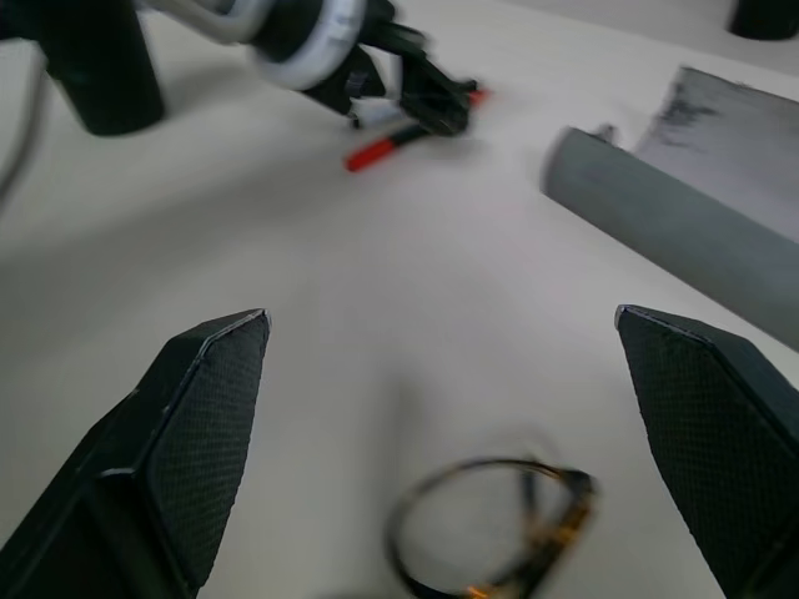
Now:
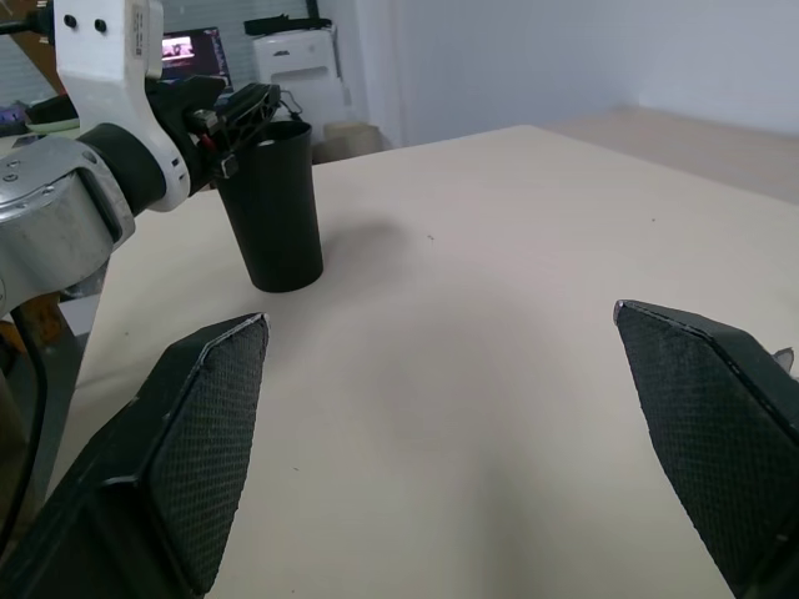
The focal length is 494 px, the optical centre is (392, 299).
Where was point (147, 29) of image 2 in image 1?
out of view
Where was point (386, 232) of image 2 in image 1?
[235, 78]
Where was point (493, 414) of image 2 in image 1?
[366, 214]
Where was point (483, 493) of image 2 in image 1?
[364, 272]
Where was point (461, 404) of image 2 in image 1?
[334, 212]
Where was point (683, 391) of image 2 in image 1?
on the gripper
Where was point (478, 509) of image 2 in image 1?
[361, 284]
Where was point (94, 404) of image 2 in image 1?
out of view
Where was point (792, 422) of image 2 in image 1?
on the gripper
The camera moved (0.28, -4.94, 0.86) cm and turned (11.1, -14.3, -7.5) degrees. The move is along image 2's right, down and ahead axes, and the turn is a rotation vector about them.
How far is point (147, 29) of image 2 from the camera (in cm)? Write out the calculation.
Same point in image 1: out of view, so can't triangulate
Estimated depth ≈ 23.7 cm
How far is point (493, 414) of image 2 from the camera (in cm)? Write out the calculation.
Same point in image 1: (366, 214)
Lens distortion: small
Without the rotation = (366, 214) rotated by (-11.1, 14.3, 7.5) degrees = (495, 316)
Shift in y = 316 − 414 = -98 px
Pixels from centre = 316 − 299 = 17 px
Depth = (focal length × move down − pixels from centre × move ahead) ÷ shift = (494 × (-4.94) − 17 × 0.86) ÷ (-98) = (-2440.36 − 14.62) ÷ (-98) = -2454.98 ÷ (-98) = 25.1 cm
